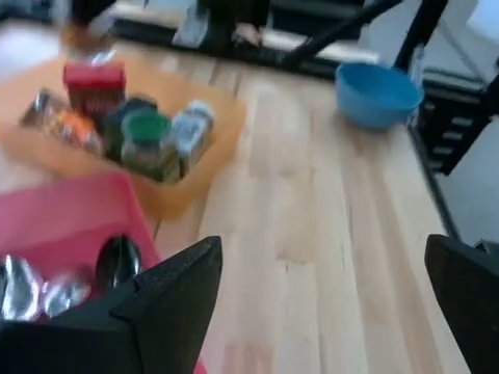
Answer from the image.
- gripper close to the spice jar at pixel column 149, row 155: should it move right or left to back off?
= right
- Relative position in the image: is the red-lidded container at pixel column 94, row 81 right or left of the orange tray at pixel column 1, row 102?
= right
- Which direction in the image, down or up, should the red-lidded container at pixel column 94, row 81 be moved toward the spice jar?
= down
